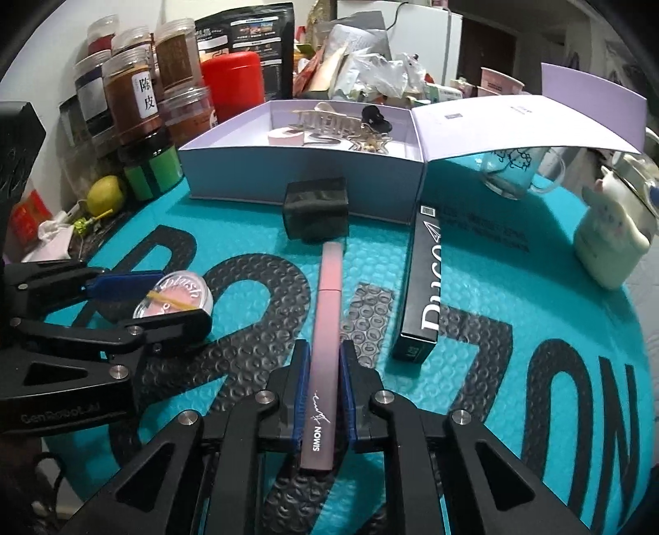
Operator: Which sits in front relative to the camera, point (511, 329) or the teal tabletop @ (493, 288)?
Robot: Point (511, 329).
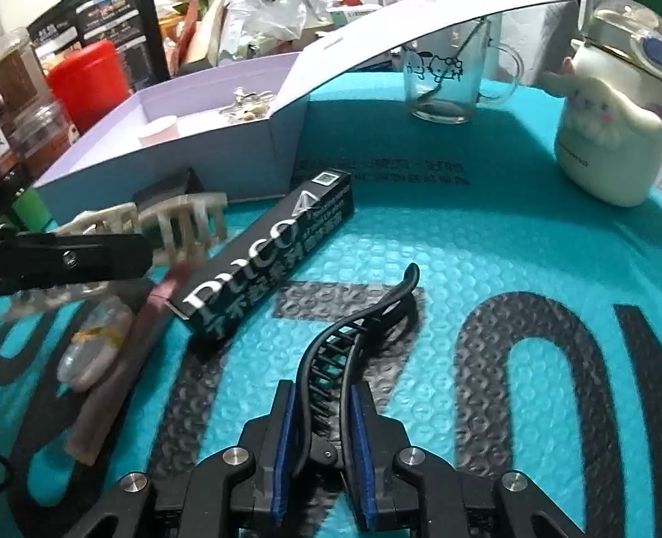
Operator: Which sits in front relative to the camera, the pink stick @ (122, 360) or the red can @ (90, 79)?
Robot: The pink stick.
